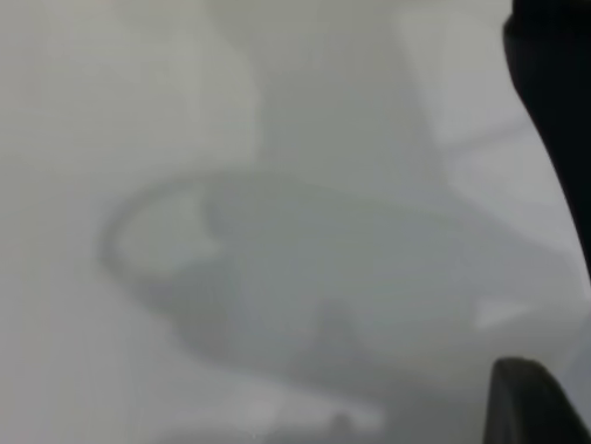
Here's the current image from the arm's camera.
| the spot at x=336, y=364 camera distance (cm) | 25.2 |
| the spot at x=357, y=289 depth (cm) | 26.2 |
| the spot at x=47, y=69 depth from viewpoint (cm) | 29.5 |
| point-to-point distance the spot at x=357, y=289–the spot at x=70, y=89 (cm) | 14.0 |
